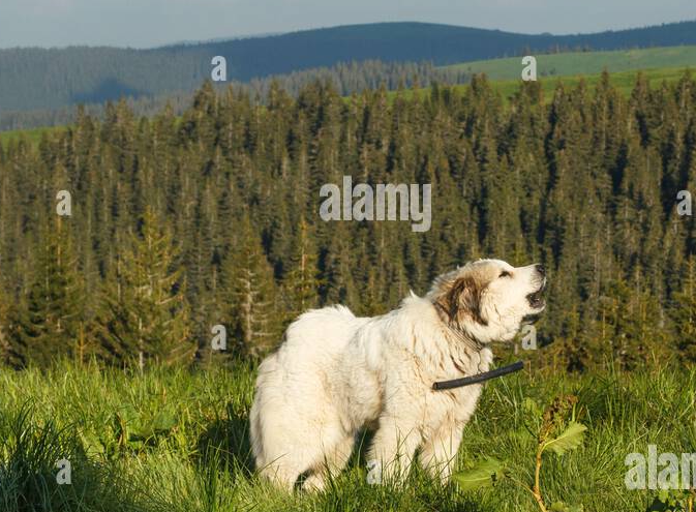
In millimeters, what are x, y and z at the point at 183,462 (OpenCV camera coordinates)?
(-1107, 1395, 7495)

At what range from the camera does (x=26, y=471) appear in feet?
21.3

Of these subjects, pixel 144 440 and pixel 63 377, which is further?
pixel 63 377

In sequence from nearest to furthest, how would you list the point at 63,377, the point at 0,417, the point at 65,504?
the point at 65,504, the point at 0,417, the point at 63,377

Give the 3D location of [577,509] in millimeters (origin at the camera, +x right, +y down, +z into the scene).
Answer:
(1251, 1381, 6002)

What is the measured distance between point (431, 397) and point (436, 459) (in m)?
0.43

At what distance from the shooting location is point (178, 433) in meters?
8.32

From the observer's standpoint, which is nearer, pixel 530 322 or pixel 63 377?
pixel 530 322

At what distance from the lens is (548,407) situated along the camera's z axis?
271 inches

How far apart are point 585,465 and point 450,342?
1283 mm

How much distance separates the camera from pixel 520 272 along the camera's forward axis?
785 centimetres

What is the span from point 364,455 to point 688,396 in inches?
103

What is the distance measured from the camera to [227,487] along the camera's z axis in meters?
6.57

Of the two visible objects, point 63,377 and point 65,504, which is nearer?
point 65,504

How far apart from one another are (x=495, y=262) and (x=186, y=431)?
2.78 m

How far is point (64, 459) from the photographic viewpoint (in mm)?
6650

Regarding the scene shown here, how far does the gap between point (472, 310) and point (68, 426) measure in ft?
9.40

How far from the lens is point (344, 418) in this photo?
7.74m

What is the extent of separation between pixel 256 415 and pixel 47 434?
1480 mm

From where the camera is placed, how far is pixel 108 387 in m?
9.70

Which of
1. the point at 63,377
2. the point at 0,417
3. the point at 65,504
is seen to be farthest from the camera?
the point at 63,377

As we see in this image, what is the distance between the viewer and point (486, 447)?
8.04 m

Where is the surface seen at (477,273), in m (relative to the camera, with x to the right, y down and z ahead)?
(0.92, 0.13, 7.85)
